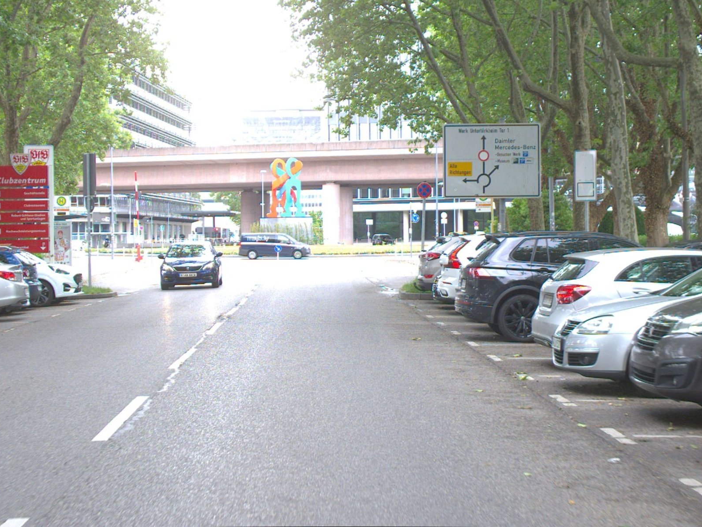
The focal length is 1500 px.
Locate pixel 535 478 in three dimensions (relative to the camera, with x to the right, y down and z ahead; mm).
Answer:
(1184, 1369, 9683)

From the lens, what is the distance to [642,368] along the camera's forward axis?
13167 mm

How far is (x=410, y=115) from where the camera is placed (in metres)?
53.9

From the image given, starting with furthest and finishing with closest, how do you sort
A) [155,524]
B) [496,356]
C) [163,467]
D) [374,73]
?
[374,73] > [496,356] > [163,467] > [155,524]

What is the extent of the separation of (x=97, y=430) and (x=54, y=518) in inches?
146

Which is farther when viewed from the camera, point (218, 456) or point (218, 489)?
point (218, 456)

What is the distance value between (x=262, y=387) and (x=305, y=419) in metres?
2.70

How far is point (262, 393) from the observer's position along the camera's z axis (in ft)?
48.5

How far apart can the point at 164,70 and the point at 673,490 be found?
4977 centimetres

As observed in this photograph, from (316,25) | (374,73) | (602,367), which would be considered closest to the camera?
(602,367)

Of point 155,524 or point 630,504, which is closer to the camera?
point 155,524

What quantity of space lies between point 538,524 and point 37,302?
85.0 ft

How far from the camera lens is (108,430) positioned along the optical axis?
11.9 metres

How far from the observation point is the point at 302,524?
8.15 m

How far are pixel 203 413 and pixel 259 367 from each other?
4558mm

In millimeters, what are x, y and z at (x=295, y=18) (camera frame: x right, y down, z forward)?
(-1803, -7987, 49320)

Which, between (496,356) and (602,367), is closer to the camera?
(602,367)

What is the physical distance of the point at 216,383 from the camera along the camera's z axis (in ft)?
51.6

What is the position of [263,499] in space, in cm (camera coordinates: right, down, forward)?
(-51, 138, 883)

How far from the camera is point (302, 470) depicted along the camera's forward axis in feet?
32.5

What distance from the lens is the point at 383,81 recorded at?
54763 millimetres

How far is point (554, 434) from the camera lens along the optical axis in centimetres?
1188

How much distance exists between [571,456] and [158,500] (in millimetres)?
3286
